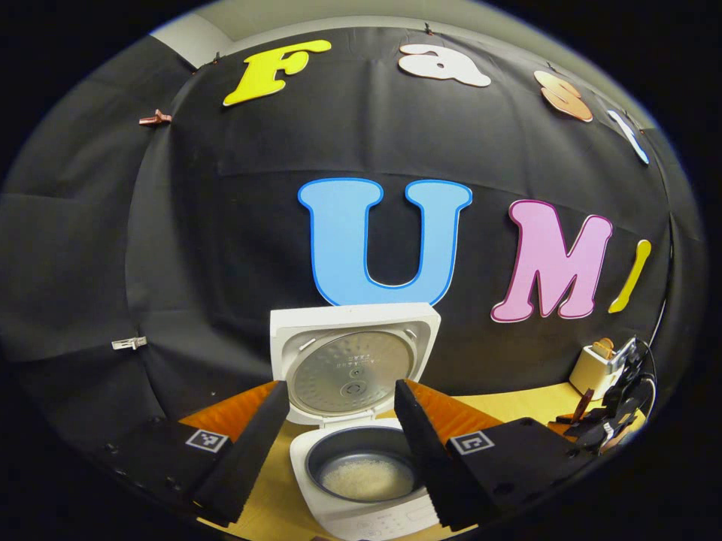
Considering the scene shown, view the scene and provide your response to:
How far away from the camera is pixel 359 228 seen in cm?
46.2

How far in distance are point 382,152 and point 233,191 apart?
34.6 cm

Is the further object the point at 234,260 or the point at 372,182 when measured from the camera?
the point at 234,260

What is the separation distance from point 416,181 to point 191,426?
49.2cm

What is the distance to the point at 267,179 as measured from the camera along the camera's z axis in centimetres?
46.1

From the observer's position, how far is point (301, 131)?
43.2cm

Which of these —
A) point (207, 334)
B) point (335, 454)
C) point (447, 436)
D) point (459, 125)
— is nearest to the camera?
point (447, 436)

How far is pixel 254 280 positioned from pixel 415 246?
0.37 meters

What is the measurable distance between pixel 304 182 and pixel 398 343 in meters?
0.39

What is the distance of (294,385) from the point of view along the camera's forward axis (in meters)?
0.29

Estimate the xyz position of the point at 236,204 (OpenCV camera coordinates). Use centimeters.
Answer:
(-28.3, -17.6, 48.0)

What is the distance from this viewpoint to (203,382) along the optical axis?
1.727 ft

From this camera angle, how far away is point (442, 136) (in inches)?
15.86

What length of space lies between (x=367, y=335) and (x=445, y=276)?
0.797ft

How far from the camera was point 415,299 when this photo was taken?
0.48 meters

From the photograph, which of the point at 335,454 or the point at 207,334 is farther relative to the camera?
the point at 207,334

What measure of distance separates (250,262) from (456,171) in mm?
499

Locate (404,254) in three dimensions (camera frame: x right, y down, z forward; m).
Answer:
(0.087, -0.036, 0.467)

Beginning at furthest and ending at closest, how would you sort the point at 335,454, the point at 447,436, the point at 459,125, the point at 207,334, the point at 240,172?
the point at 207,334
the point at 240,172
the point at 459,125
the point at 335,454
the point at 447,436

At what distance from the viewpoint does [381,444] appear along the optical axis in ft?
1.12

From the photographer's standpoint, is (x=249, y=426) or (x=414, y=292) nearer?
(x=249, y=426)

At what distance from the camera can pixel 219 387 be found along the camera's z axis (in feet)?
1.85

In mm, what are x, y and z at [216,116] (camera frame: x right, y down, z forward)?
(-380, -483, 432)
